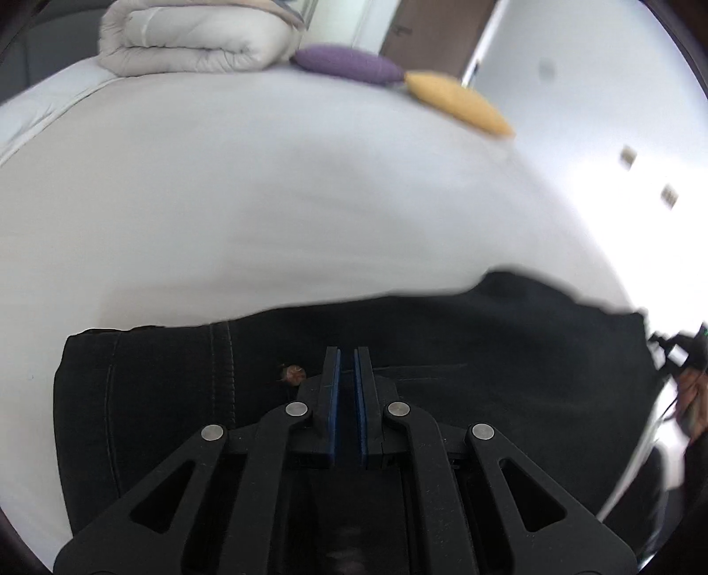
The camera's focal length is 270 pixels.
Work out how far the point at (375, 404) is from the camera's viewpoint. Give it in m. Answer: ~0.082 meters
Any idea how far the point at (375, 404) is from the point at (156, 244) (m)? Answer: ~0.199 meters
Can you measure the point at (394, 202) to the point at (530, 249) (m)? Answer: ~0.221 meters
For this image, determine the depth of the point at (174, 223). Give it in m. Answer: ~0.191 meters
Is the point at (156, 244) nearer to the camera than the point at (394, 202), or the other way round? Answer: The point at (156, 244)
